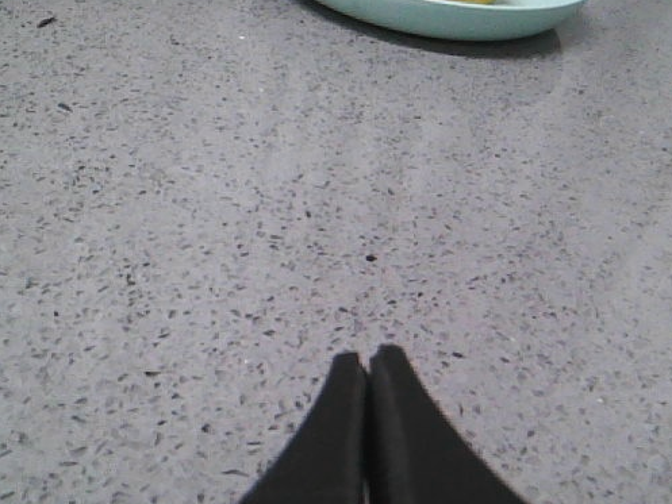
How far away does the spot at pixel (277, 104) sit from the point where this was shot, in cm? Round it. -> 27 cm or so.
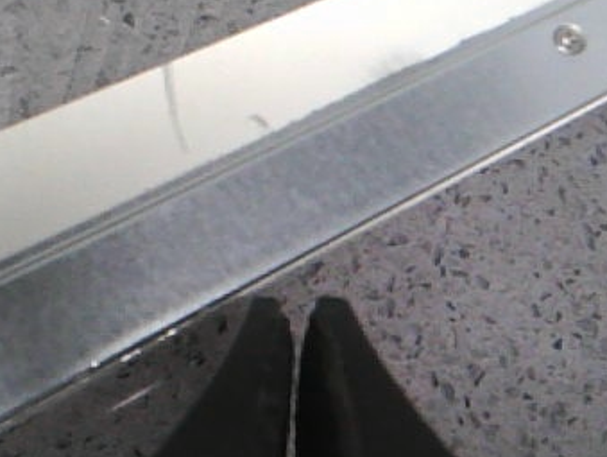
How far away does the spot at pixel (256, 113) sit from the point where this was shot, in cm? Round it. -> 15 cm or so.
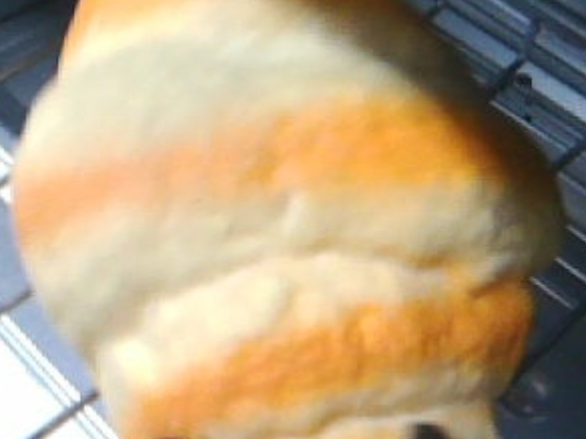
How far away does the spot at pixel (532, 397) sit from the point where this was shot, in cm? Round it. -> 23 cm or so.
